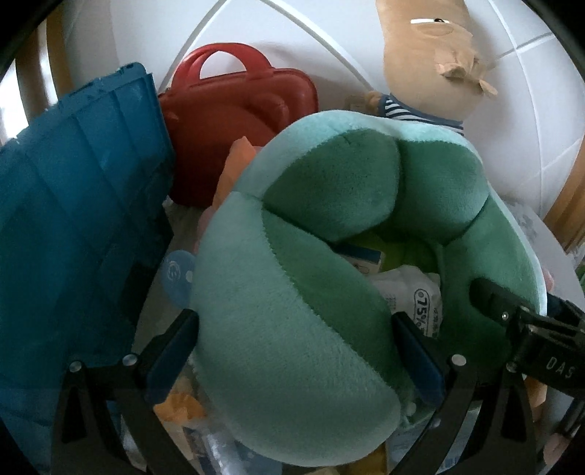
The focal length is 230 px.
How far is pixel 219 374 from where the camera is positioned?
8.4cm

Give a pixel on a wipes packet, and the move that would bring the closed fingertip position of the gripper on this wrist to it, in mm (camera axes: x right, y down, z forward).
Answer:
[413,296], offset (79, -2, -4)

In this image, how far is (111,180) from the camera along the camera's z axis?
0.539 ft

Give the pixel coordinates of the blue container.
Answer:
(73, 227)

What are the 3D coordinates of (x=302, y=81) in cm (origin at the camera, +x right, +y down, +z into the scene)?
(1.5, -23.2, 25.4)

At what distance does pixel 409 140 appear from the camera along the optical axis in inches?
4.77

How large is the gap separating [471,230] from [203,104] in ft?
1.126

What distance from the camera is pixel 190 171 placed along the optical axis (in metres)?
0.313

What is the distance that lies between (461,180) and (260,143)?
0.237 meters

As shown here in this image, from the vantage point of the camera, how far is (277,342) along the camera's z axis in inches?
3.04

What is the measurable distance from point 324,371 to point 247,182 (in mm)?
109

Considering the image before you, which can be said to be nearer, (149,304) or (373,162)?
(373,162)

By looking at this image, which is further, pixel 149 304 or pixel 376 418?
pixel 149 304

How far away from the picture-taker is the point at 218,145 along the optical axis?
27.8cm

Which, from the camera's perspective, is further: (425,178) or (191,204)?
(191,204)

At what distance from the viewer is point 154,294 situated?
287mm

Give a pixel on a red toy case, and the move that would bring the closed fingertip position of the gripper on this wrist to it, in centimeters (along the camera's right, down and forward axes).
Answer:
(234, 124), offset (-7.6, -19.8, 13.2)

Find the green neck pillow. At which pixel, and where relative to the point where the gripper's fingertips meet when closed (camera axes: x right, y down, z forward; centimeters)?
(292, 329), offset (0.1, -0.4, -5.2)

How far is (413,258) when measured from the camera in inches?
5.66

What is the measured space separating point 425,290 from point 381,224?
0.179 ft

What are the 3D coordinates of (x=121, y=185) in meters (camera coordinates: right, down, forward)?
(-0.179, -0.064, 0.181)
